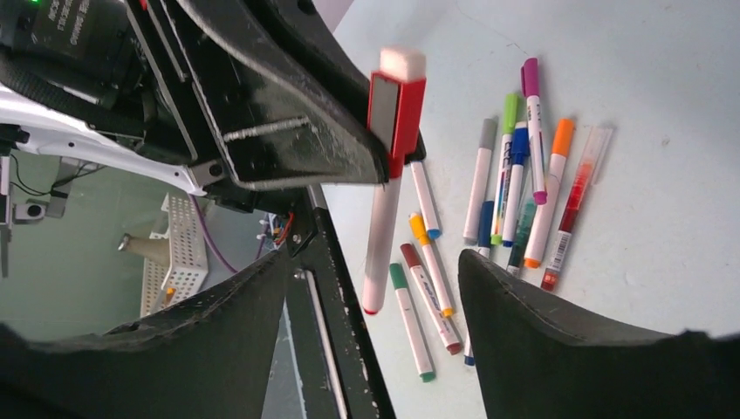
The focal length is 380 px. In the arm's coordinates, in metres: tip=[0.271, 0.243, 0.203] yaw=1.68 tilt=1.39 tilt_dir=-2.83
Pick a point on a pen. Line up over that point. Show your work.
Pen: at (399, 78)
Spot straight below the gripper: (371, 255)
Gap right in the picture ≈ 0.052 m
Gap up in the picture ≈ 0.032 m
Picture right, in the arm's axes = (cos(yaw), sin(yaw)) = (cos(1.68), sin(1.68)) = (-0.109, 0.994)
Picture up, in the arm's axes = (-sin(yaw), cos(yaw)) = (-0.994, -0.109)
Move = gap right × picture right + gap up × picture up = 0.052 × (-0.109, 0.994) + 0.032 × (-0.994, -0.109) = (-0.037, 0.048) m
New position = tip + move = (0.271, 0.243) + (-0.037, 0.048) = (0.234, 0.291) m
Distance to move = √((-0.037)² + 0.048²) = 0.061 m
Lined up to begin with (within 0.02 m)? 0.061 ≥ 0.02, so no
